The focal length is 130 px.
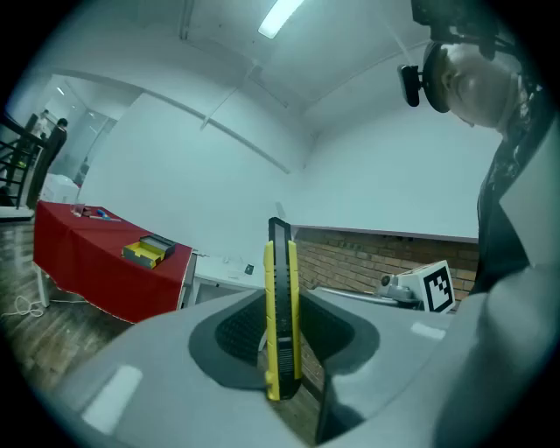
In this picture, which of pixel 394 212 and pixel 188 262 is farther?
pixel 188 262

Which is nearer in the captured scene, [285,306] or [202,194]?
[285,306]

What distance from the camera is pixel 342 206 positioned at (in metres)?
1.148

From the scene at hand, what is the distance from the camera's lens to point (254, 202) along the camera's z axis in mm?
1606

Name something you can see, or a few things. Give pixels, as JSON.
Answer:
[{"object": "box", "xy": [150, 251]}, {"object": "red-covered table", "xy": [88, 263]}]

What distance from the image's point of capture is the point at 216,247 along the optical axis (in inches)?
54.90

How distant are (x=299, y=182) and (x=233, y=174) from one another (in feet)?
3.149

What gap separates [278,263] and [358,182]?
1286mm

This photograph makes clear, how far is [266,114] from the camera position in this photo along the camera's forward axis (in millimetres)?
1566

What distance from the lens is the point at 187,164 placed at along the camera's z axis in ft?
3.919

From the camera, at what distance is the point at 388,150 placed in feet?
2.994

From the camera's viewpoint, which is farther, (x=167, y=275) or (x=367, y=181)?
(x=367, y=181)

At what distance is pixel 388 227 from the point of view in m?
0.763

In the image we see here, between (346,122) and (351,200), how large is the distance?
1.399m

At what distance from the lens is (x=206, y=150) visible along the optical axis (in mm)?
1282

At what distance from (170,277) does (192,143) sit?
4.698 ft

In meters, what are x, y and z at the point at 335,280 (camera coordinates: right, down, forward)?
(0.468, 0.483, 1.033)

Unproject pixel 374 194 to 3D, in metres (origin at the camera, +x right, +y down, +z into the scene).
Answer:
(0.755, -0.240, 0.928)
